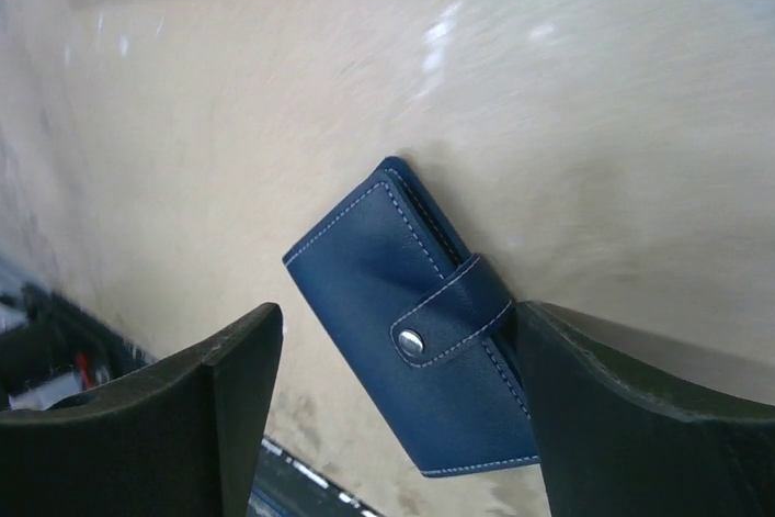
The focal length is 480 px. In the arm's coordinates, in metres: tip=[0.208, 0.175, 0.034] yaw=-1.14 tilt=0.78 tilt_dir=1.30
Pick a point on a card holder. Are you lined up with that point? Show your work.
Card holder: pixel (408, 296)
Where the gripper would land if lowered straight down: (415, 298)
Gap right in the image ≈ -0.005 m
Gap up in the image ≈ -0.003 m
Image right, in the arm's axes = (cos(yaw), sin(yaw)) = (cos(-1.14), sin(-1.14)) = (0.418, -0.909)
Image up, in the arm's axes = (-sin(yaw), cos(yaw)) = (0.909, 0.418)
Move = gap right × image right + gap up × image up = -0.005 × (0.418, -0.909) + (-0.003) × (0.909, 0.418) = (-0.005, 0.003) m
New position = tip + move = (0.208, 0.175) + (-0.005, 0.003) = (0.203, 0.178) m
Length of the move = √((-0.005)² + 0.003²) = 0.006 m
Lined up (within 0.02 m)? 0.006 < 0.02, so yes
